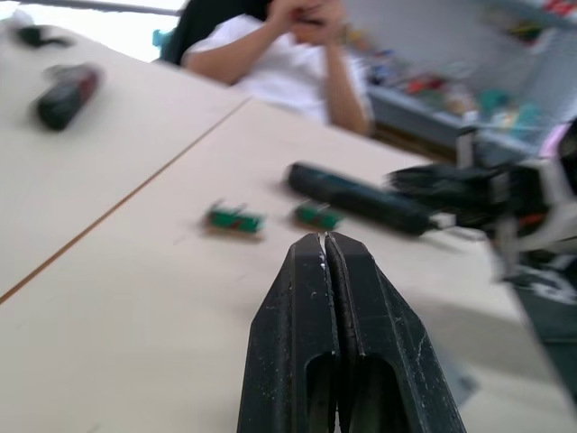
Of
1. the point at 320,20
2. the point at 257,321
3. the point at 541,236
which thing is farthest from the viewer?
the point at 320,20

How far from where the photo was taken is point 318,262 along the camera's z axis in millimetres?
76

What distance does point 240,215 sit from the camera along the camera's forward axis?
301 mm

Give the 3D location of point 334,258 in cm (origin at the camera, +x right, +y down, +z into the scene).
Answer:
(1.0, 1.0, 7.9)

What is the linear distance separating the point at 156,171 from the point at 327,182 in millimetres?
176

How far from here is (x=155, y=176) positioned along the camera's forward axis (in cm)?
34.4

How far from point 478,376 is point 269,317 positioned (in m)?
0.26

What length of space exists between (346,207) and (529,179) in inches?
6.96

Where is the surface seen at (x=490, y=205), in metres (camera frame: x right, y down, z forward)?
(0.154, -0.007, 0.269)

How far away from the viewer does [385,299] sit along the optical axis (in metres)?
0.07

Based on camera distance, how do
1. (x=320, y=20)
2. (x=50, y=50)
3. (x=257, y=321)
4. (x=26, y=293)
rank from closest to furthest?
(x=257, y=321) < (x=26, y=293) < (x=50, y=50) < (x=320, y=20)

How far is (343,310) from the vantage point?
2.61 inches

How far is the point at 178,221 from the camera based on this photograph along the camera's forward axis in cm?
29.9

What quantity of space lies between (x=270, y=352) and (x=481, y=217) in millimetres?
267

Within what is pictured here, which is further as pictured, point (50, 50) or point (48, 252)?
point (50, 50)

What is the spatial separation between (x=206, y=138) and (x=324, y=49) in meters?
0.62

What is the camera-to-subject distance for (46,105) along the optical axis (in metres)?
0.33

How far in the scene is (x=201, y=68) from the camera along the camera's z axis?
0.88 metres

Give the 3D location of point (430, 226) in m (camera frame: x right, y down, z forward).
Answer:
(0.159, 0.014, 0.398)

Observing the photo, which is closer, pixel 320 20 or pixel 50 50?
pixel 50 50

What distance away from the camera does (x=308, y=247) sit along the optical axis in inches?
3.22

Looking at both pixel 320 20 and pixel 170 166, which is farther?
pixel 320 20

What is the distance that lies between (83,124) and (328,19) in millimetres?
676
